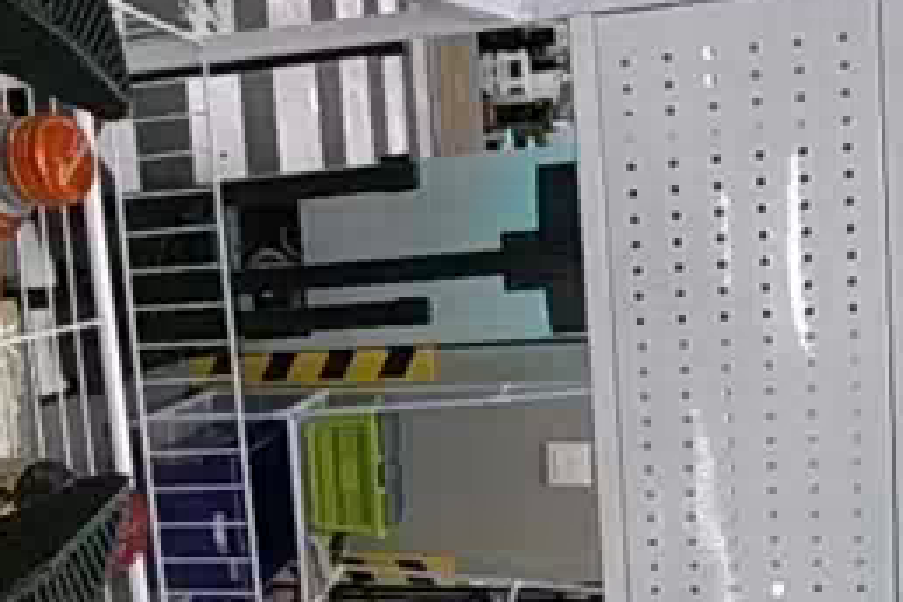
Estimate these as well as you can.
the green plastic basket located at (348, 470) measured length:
0.297 m.
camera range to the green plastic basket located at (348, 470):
1.964 m.
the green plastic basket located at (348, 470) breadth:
0.212 m.
